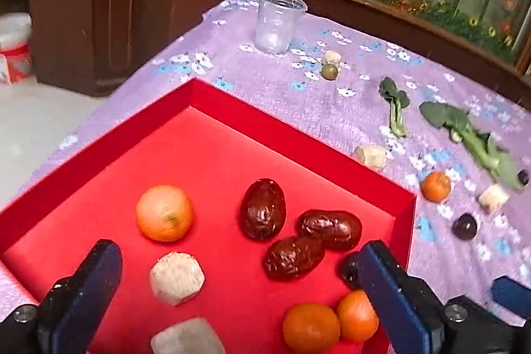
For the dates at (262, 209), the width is 3.3 centimetres.
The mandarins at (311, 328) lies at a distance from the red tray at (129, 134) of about 19.2 centimetres.
